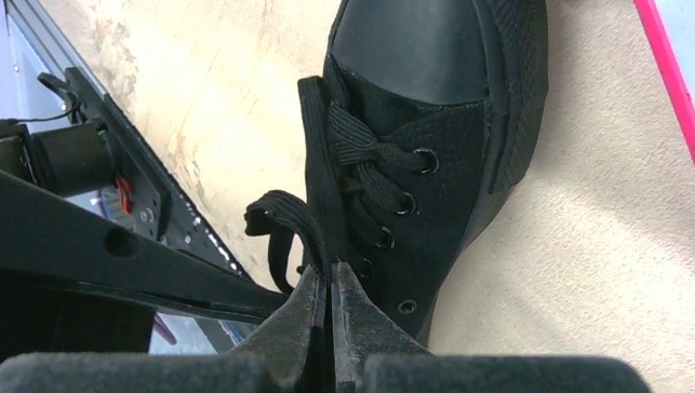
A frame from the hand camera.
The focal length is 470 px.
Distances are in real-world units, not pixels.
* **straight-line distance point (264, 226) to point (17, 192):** 3.1 inches
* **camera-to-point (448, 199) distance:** 6.2 inches
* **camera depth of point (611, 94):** 6.0 inches
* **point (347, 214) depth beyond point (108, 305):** 1.4 inches
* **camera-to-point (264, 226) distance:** 6.6 inches
